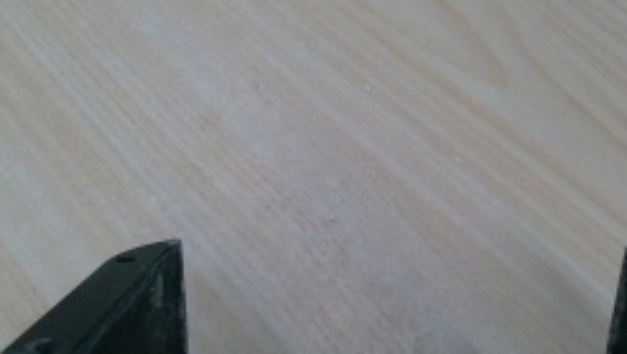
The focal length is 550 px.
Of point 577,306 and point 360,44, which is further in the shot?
point 360,44

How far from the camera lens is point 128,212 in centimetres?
12.9

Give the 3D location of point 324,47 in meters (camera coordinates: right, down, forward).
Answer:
(0.004, -0.036, 0.160)

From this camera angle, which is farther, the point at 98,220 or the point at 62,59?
the point at 62,59

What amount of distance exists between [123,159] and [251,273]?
42 mm

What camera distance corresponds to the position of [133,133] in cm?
14.0

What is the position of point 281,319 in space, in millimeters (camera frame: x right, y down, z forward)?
(-7, 31, 119)

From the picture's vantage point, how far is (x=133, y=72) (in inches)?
5.87

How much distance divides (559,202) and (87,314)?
0.118 m

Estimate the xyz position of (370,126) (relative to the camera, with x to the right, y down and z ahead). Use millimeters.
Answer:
(15, -13, 148)

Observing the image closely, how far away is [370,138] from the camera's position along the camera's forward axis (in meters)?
0.146

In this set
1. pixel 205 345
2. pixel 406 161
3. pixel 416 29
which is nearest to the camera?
pixel 205 345

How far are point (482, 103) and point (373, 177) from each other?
4.2 cm

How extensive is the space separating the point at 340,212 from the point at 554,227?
0.180 ft

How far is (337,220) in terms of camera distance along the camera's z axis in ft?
0.434

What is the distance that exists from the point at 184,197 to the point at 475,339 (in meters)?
0.075

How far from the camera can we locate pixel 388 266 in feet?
0.418

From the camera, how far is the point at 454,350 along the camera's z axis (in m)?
0.118

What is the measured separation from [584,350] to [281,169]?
0.083 meters

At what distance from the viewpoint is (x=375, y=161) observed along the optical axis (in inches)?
5.59

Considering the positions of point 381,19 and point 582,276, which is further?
point 381,19

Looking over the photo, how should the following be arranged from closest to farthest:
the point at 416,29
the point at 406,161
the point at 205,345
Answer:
the point at 205,345
the point at 406,161
the point at 416,29

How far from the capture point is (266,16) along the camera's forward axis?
0.164 meters
